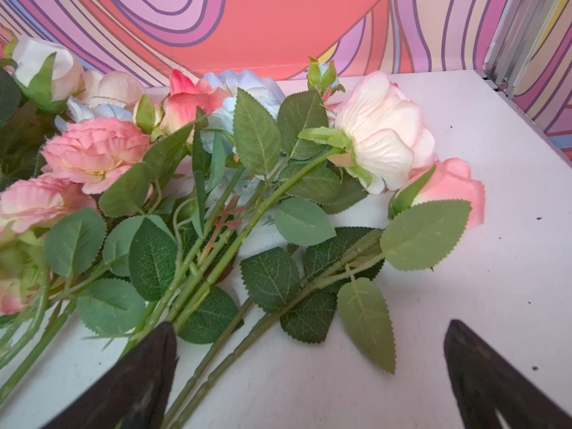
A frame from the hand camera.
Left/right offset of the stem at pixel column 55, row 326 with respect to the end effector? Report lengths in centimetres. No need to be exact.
left: 14cm
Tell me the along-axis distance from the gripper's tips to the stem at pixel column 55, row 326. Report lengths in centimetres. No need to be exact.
approx. 5cm
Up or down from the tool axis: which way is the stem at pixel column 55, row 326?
down
